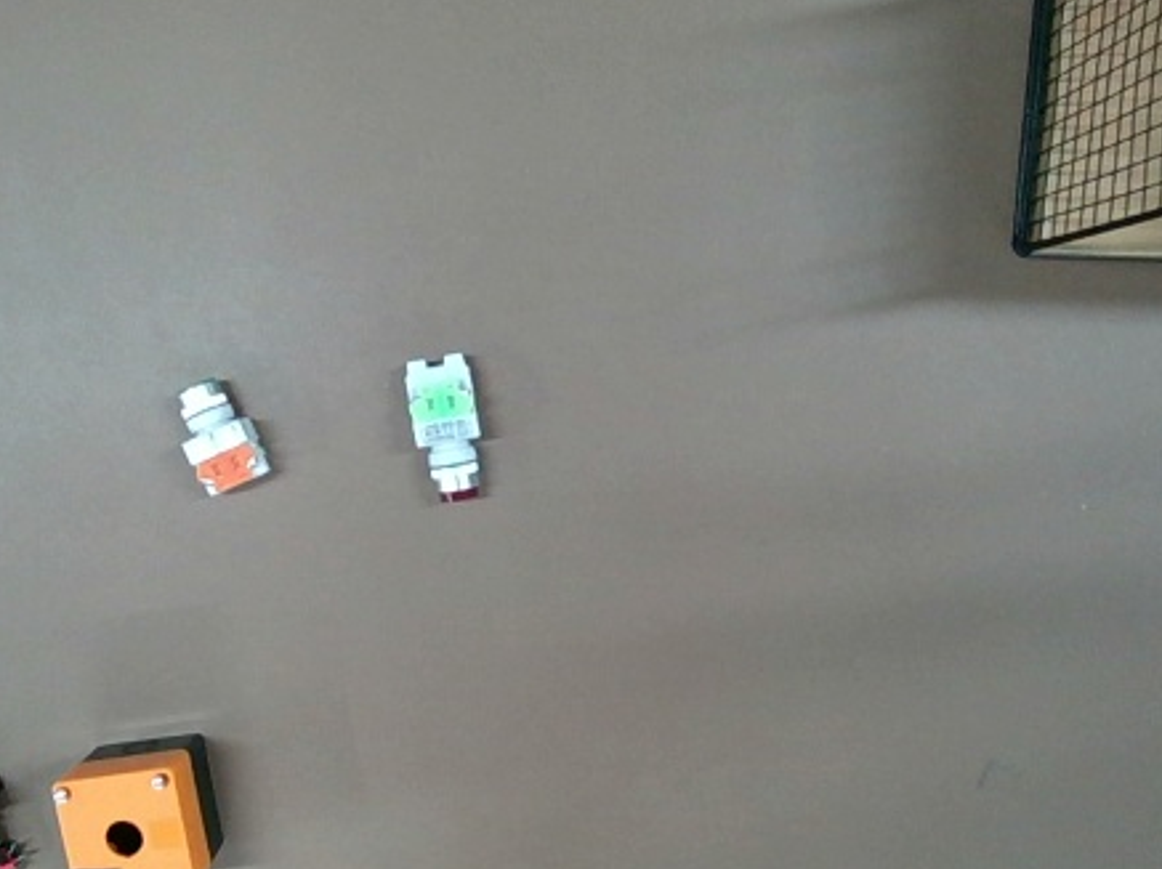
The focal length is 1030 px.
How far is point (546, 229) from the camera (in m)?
0.602
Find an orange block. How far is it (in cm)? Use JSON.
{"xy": [134, 806], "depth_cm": 58.8}
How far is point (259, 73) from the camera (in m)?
0.588
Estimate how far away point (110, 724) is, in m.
0.646
